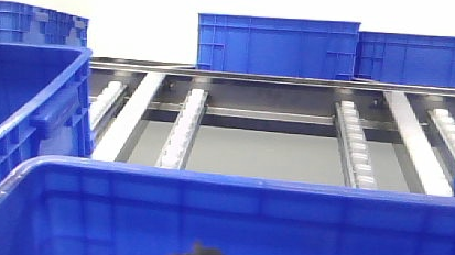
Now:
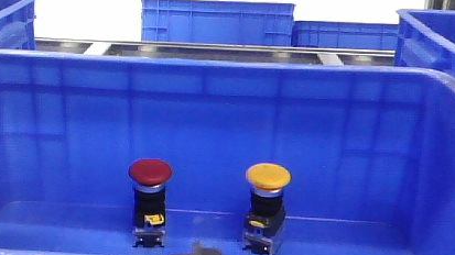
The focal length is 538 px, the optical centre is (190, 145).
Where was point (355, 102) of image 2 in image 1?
[428, 235]
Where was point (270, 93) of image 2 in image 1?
[332, 219]
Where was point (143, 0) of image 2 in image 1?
[200, 16]
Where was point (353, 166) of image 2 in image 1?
out of view
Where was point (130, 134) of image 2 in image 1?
[180, 246]
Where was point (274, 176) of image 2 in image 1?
out of view
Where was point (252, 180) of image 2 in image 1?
out of view
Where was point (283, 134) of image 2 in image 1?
out of view
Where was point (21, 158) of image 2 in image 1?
out of view
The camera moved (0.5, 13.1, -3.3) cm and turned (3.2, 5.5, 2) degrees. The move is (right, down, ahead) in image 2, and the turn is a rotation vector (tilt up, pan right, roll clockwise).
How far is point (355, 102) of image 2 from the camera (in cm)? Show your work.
In image 1: (428, 235)
Lens distortion: small
Corrected for the turn = (428, 235) rotated by (-3.2, -5.5, -2) degrees = (374, 255)
Shift in y = 255 - 102 = 153 px
Pixels from centre = 255 - 145 = 110 px
Depth = (focal length · move down - pixels from centre · move ahead) / shift = (538 · 13.1 - 110 · (-3.3)) / 153 = (7047.8 - (-363)) / 153 = 7410.8 / 153 = 48.4 cm
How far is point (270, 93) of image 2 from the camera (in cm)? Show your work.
In image 1: (332, 219)
Lens distortion: small
Corrected for the turn = (332, 219) rotated by (-3.2, -5.5, -2) degrees = (282, 244)
Shift in y = 244 - 93 = 151 px
Pixels from centre = 244 - 145 = 99 px
Depth = (focal length · move down - pixels from centre · move ahead) / shift = (538 · 13.1 - 99 · (-3.3)) / 151 = (7047.8 - (-326.7)) / 151 = 7374.5 / 151 = 48.8 cm
